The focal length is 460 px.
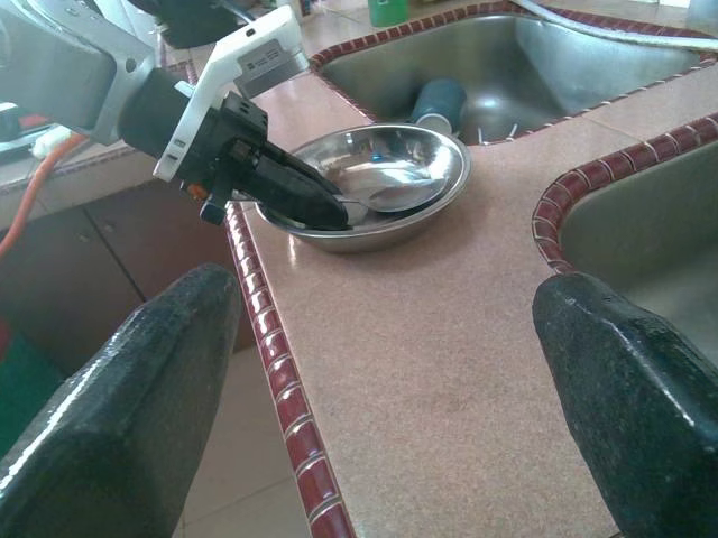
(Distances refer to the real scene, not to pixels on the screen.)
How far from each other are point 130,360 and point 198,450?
22mm

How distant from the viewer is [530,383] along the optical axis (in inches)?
7.41

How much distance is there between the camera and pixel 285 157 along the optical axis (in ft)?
0.921

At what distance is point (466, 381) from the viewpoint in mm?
195

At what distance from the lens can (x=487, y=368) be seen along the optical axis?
0.198 meters

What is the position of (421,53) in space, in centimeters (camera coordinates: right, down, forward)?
(9.4, -31.6, 68.7)

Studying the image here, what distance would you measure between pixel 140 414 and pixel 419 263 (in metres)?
0.213

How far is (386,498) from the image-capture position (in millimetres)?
165

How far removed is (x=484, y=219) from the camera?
0.280m

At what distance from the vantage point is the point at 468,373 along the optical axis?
0.198 meters

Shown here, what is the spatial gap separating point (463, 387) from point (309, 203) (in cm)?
14.6

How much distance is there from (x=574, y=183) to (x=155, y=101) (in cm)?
25.7

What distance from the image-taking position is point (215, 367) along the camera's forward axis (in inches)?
3.29

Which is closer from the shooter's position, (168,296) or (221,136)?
(168,296)

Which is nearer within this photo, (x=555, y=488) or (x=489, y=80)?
(x=555, y=488)

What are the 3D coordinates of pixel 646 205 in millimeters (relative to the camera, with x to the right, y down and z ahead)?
(207, -39, 325)

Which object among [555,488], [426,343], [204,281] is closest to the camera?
[204,281]

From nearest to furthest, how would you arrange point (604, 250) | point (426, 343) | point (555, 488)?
point (555, 488) → point (426, 343) → point (604, 250)

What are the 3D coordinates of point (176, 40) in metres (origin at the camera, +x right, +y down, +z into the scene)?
(-0.343, -0.411, 0.842)

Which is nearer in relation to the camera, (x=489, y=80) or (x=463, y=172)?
(x=463, y=172)

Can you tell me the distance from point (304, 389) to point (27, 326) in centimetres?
97.6

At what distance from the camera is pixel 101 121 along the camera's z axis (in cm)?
23.1
